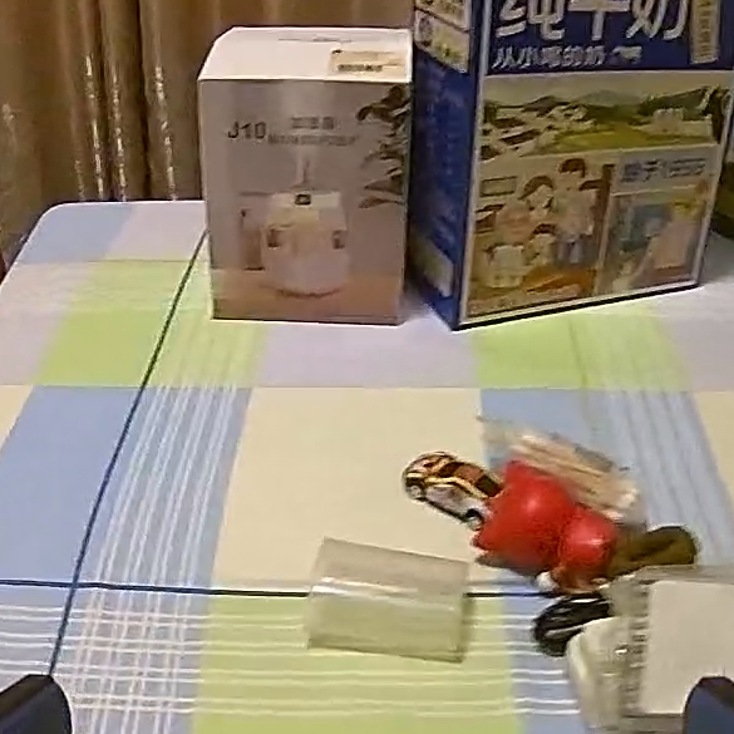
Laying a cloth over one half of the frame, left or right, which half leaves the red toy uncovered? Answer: left
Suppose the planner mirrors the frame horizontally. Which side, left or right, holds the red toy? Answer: left
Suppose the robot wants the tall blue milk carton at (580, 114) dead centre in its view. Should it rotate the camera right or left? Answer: right
